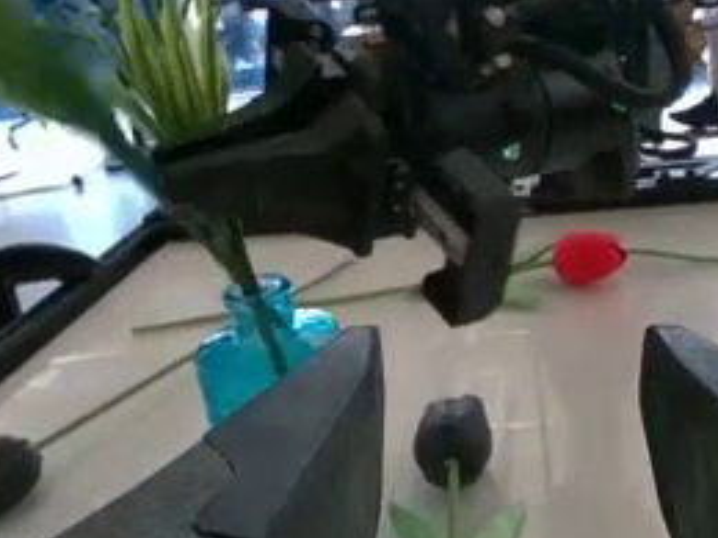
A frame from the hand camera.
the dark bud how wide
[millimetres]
35
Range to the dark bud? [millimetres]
398
